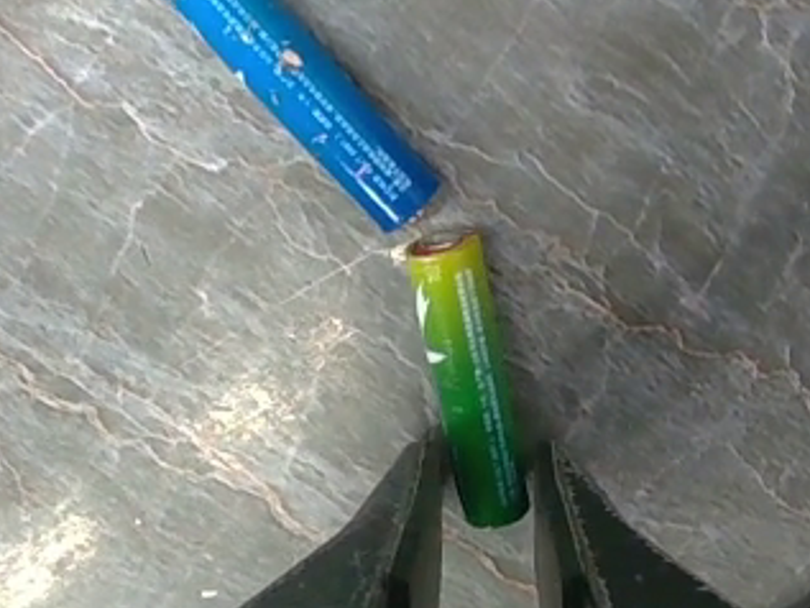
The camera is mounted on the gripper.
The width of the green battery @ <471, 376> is 1 cm.
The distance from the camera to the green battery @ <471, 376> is 14 cm.
